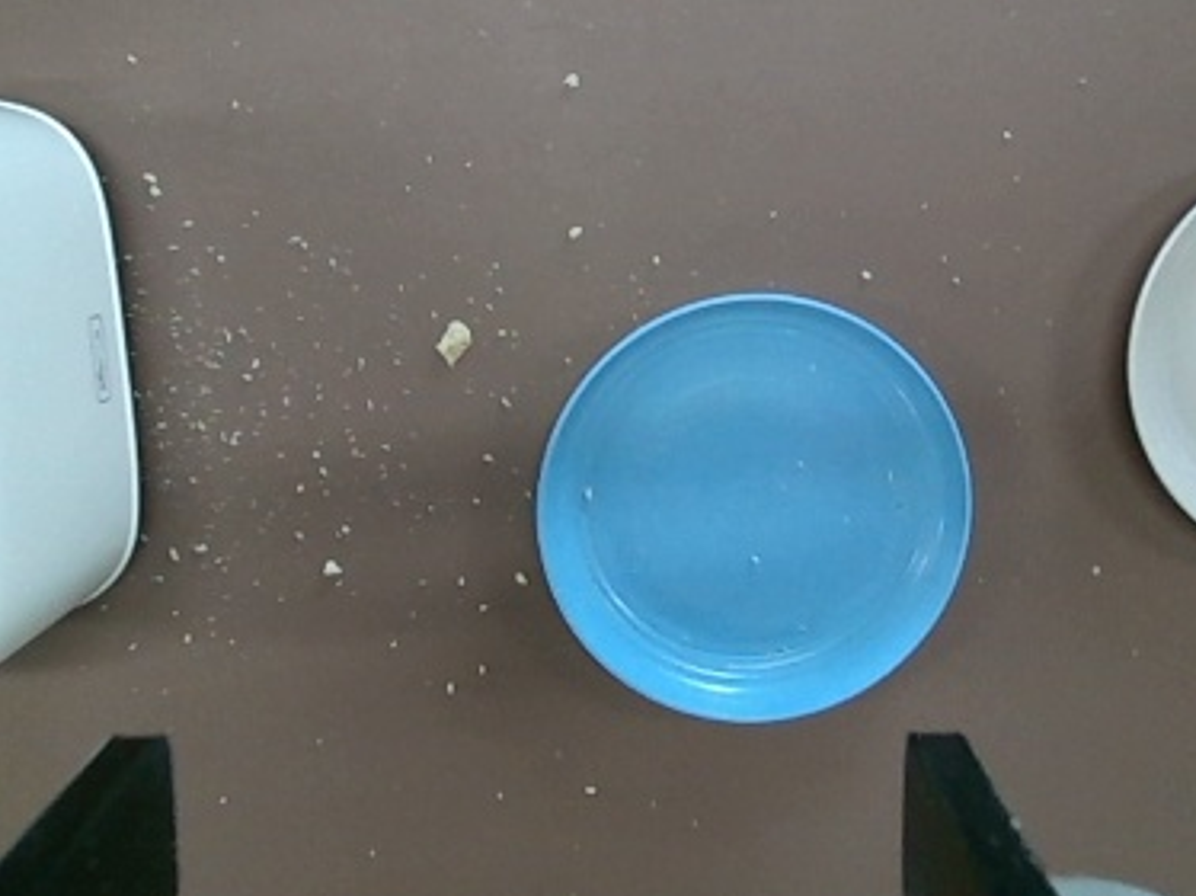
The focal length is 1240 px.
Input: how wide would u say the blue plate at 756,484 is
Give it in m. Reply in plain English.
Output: Somewhere near 0.20 m.
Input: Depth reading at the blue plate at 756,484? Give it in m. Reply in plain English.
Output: Estimated at 0.58 m.
